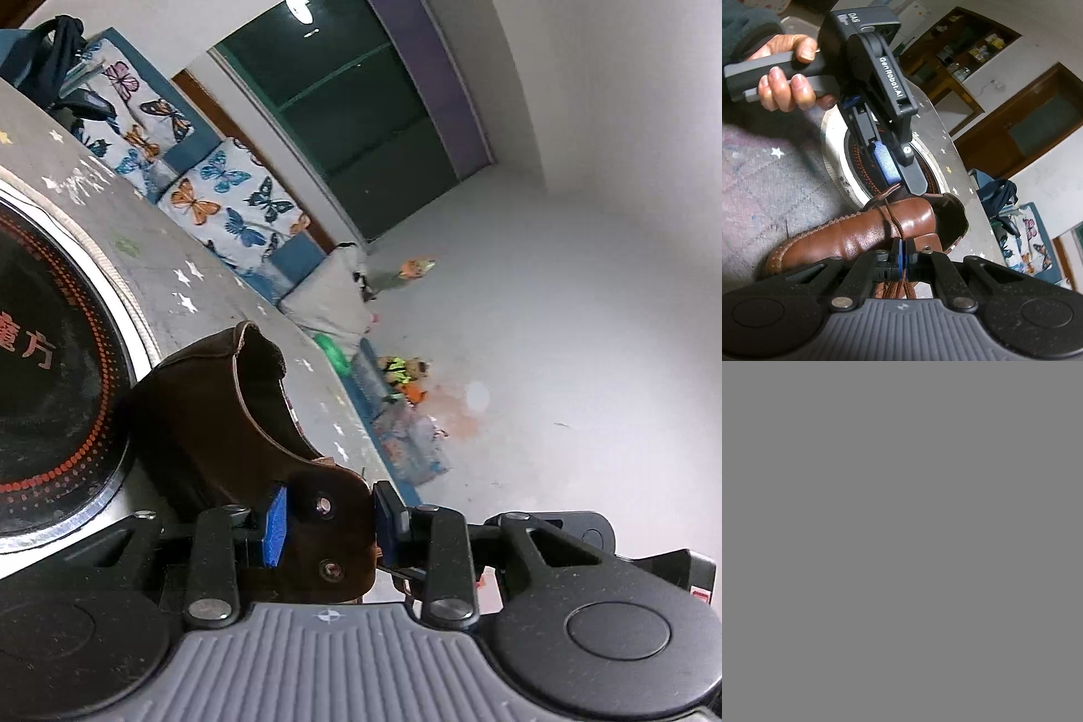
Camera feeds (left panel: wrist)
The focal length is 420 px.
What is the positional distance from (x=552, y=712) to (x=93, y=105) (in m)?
1.331

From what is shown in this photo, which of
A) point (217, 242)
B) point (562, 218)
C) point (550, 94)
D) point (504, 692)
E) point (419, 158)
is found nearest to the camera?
point (504, 692)

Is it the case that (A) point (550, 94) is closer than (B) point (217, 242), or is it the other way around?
(B) point (217, 242)

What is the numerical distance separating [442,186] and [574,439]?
7.640 feet

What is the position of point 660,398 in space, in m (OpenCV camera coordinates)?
(1.624, 0.166, 1.794)

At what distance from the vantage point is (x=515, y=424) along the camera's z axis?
2.152 meters

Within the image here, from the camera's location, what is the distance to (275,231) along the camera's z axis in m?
1.919

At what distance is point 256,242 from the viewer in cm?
185.7

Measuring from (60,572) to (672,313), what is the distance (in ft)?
8.916

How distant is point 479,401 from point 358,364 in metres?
0.776

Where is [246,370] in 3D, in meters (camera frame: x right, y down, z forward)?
(-0.070, 0.005, 0.244)

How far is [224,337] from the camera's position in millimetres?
213

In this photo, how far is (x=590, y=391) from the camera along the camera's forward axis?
2018 millimetres

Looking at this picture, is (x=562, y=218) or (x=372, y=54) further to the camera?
(x=562, y=218)

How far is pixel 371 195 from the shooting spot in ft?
10.160

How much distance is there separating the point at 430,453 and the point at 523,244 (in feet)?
5.364

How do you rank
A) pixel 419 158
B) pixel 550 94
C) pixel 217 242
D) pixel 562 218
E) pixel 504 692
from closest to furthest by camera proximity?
pixel 504 692 < pixel 217 242 < pixel 550 94 < pixel 562 218 < pixel 419 158

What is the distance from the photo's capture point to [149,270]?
1.118ft

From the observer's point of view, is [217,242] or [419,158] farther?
[419,158]

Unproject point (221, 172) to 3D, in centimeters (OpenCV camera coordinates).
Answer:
(-59.7, -84.1, 161.4)

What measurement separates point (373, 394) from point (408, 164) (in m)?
1.874

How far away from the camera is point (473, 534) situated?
0.095 meters

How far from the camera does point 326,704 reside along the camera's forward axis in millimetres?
37
